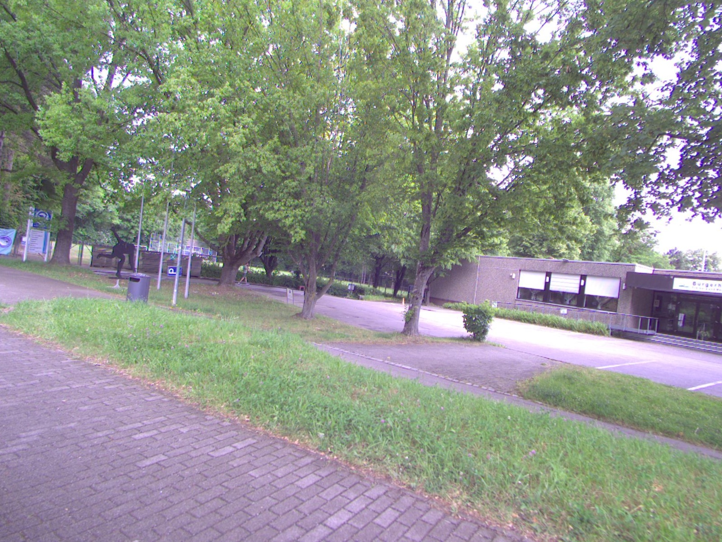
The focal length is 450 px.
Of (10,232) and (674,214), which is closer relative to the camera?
(674,214)

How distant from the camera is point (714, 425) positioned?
8130mm

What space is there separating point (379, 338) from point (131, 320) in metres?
8.48

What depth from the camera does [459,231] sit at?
13.6m

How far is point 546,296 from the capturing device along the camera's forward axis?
30879 mm

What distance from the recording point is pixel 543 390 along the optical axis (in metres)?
9.43

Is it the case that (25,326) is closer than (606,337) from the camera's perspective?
Yes

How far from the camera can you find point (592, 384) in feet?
35.4

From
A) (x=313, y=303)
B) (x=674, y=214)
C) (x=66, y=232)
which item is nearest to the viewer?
(x=674, y=214)

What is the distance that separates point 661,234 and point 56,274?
23.4 metres

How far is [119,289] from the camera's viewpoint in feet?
60.3

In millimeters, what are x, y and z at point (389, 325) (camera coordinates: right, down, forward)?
(1290, 2344, 19668)

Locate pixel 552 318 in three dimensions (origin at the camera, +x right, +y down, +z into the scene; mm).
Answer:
(12310, 2916, 27856)

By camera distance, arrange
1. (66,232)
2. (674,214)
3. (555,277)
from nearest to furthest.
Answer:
1. (674,214)
2. (66,232)
3. (555,277)

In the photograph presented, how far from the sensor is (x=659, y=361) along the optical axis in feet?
55.0

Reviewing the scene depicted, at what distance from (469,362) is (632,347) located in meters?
13.2

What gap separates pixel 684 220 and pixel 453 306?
26930 mm

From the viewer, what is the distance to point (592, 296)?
3404 cm

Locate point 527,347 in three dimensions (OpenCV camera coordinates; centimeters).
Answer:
(676, 296, 1766)

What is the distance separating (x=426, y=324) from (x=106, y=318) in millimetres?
16635

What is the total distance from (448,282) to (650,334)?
659 inches

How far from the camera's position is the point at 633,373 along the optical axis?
13704mm
